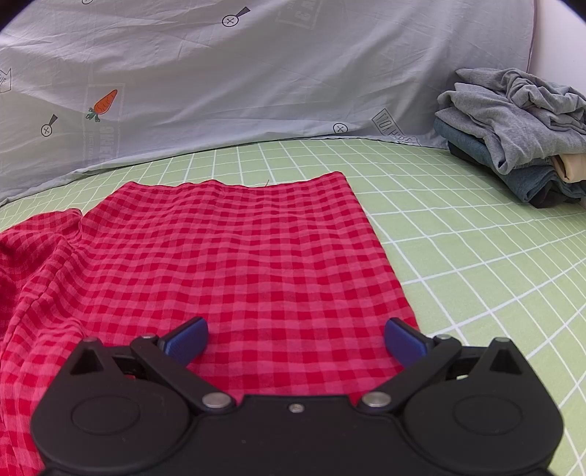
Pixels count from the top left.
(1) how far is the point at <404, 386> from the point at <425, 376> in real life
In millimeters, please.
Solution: 9 mm
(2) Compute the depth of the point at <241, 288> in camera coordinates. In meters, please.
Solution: 0.18 m
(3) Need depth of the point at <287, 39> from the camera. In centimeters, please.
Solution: 38 cm
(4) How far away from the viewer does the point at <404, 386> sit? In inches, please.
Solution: 2 in
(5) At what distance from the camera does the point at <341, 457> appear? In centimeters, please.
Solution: 4 cm
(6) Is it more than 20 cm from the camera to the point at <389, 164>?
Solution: yes
